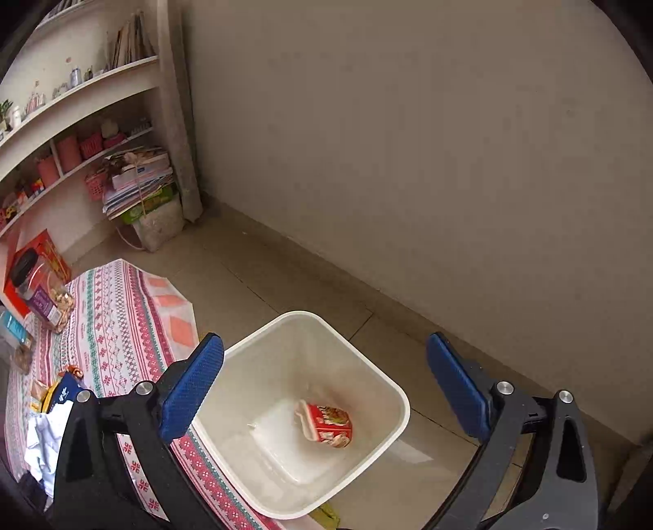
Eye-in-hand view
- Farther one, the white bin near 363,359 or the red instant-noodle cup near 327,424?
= red instant-noodle cup
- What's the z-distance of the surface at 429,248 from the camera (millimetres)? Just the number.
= 450
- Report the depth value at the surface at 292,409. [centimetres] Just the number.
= 43.9
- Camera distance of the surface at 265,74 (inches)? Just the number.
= 18.2
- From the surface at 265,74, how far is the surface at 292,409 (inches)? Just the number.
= 29.5
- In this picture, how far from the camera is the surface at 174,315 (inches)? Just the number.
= 15.8
